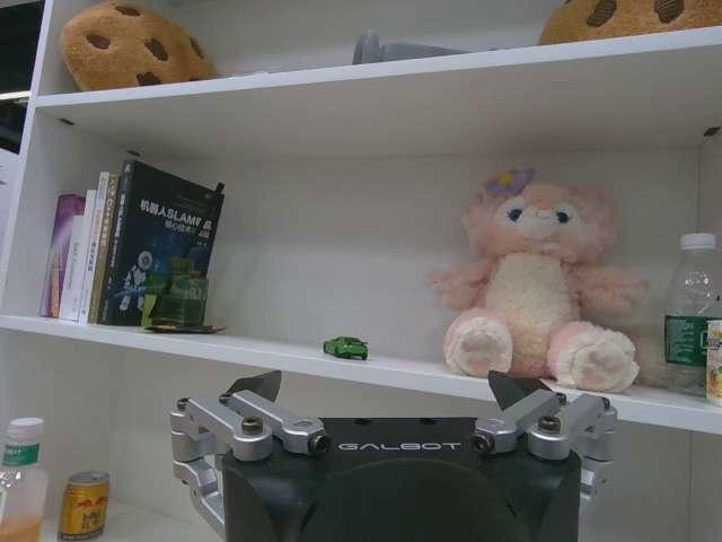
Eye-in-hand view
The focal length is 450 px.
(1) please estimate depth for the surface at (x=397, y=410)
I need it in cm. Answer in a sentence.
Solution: The surface at (x=397, y=410) sits about 68.7 centimeters away.
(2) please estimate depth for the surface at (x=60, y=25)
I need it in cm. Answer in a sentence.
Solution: The surface at (x=60, y=25) sits about 70.7 centimeters away.
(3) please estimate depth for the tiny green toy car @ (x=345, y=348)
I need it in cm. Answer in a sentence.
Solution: The tiny green toy car @ (x=345, y=348) sits about 51.6 centimeters away.
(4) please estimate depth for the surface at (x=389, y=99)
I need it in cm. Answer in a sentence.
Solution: The surface at (x=389, y=99) sits about 54.5 centimeters away.
